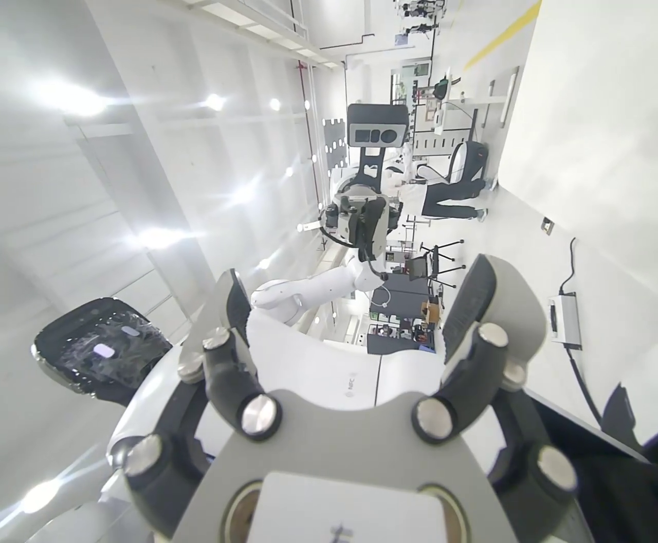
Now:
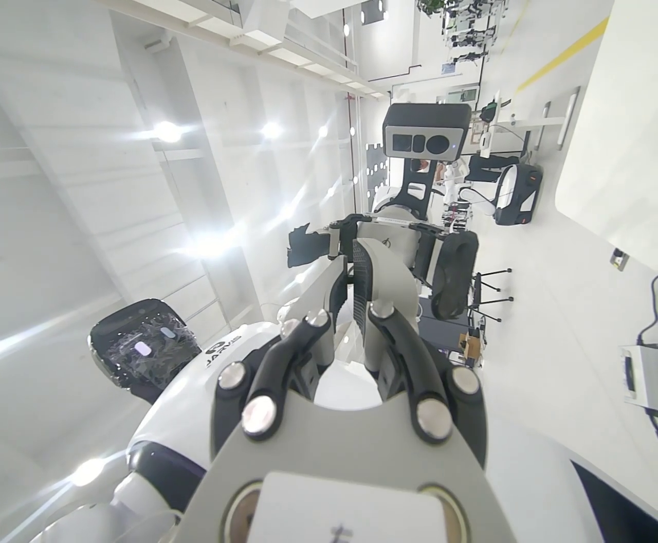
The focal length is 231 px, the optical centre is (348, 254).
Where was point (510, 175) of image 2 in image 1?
[461, 152]
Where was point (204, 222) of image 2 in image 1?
[144, 210]
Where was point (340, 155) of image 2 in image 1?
[295, 131]
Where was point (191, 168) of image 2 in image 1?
[119, 147]
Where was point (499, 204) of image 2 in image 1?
[452, 180]
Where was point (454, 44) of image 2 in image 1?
[406, 13]
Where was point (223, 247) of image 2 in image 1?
[172, 236]
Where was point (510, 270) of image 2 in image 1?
[462, 241]
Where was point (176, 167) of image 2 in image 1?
[98, 145]
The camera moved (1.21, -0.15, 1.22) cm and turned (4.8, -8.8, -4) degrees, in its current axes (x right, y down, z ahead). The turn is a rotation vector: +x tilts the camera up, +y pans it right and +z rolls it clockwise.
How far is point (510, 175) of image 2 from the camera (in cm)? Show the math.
In image 1: (461, 152)
Lens distortion: small
Corrected for the turn = (461, 152) rotated by (-4.8, 8.8, 4) degrees = (511, 176)
Disparity in x = 511 - 510 = 1 px, too small to triangulate
Depth by eye: about 226.2 cm
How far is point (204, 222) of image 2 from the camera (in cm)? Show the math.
In image 1: (144, 210)
Lens distortion: small
Corrected for the turn = (144, 210) rotated by (-4.8, 8.8, 4) degrees = (204, 222)
Disparity in x = 204 - 204 = 0 px, too small to triangulate
Depth by eye: about 361.3 cm
